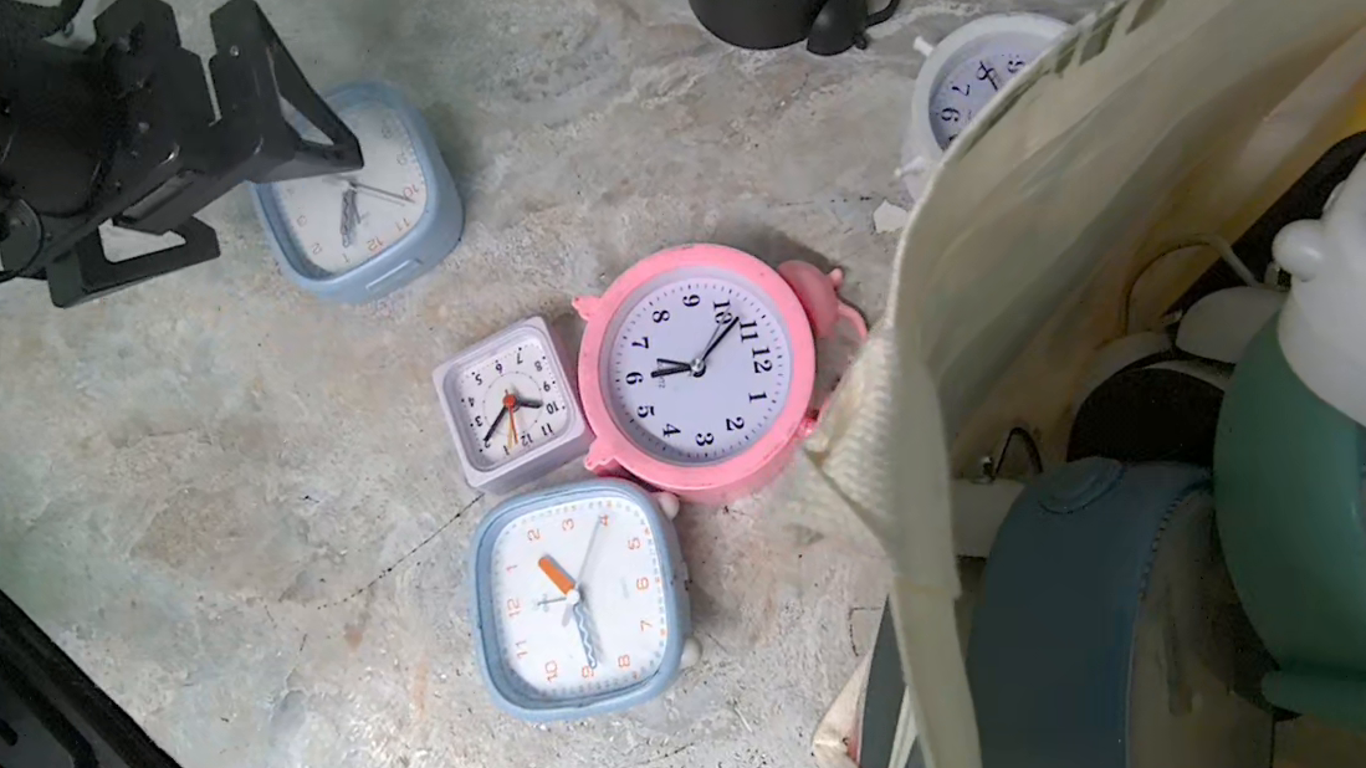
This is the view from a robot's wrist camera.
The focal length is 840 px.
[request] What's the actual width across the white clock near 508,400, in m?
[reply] It measures about 0.062m.
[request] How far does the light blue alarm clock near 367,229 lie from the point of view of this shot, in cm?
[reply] Estimated at 42.8cm.
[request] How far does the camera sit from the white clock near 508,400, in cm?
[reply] 39.6cm, roughly.
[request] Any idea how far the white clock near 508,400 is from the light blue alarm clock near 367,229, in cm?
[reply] Somewhere around 11.7cm.
